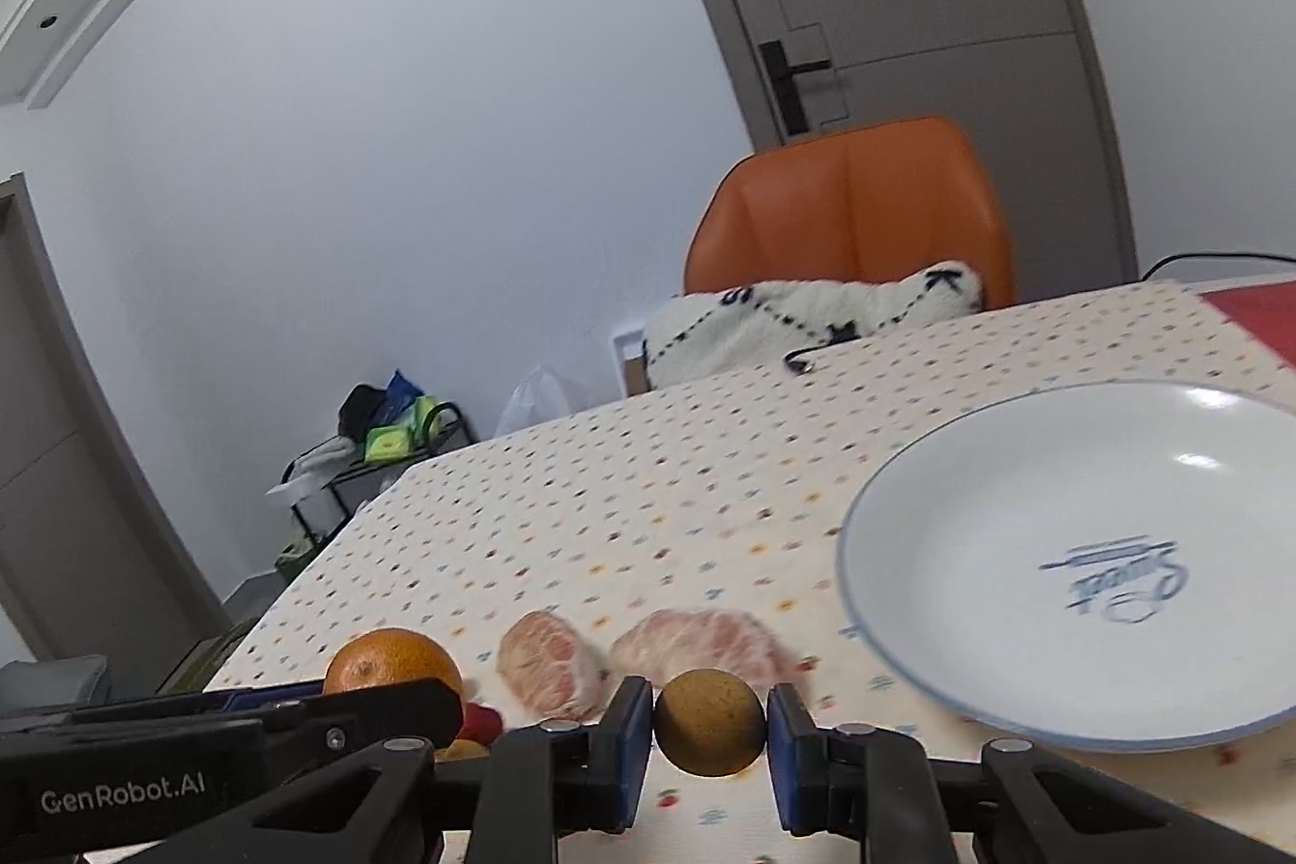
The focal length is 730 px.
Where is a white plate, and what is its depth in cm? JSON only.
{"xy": [1109, 562], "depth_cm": 24.0}
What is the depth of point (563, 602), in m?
0.351
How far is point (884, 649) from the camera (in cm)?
19.8
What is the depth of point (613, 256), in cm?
170.3
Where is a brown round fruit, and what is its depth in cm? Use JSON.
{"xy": [706, 720], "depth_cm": 12.6}
